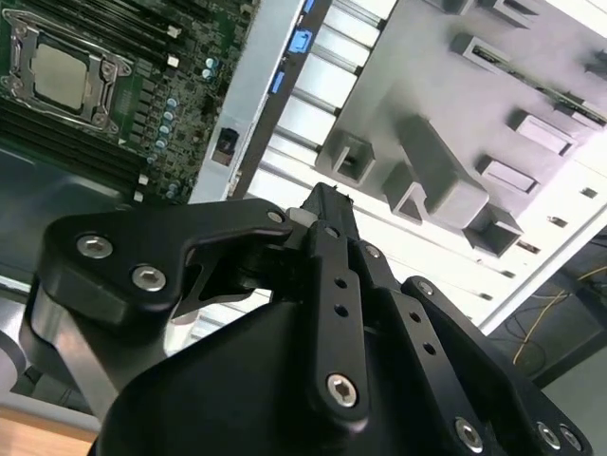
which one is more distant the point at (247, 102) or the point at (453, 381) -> The point at (247, 102)
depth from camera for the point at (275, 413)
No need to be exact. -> 6 centimeters
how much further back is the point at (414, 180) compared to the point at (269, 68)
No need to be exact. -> 17 centimeters
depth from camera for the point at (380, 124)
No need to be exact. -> 34 centimeters
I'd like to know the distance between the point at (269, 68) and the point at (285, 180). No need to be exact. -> 22 centimeters
